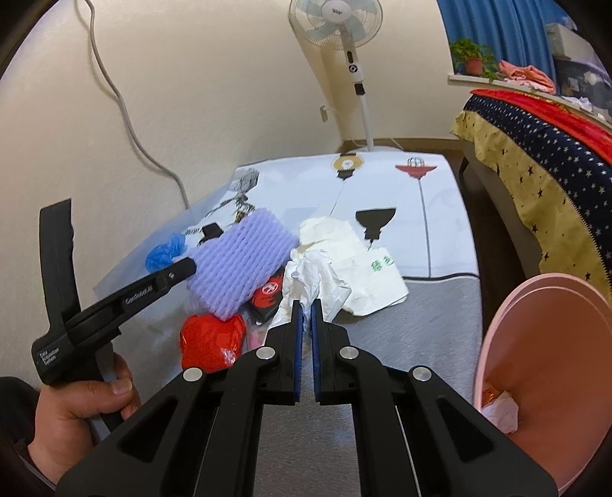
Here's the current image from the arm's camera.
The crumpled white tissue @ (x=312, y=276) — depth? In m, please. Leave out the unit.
0.136

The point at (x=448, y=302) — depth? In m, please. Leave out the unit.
0.178

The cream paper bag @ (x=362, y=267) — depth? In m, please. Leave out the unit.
0.217

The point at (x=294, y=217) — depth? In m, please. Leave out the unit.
0.356

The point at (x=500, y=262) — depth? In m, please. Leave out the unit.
0.575

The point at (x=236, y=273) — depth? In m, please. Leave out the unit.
0.237

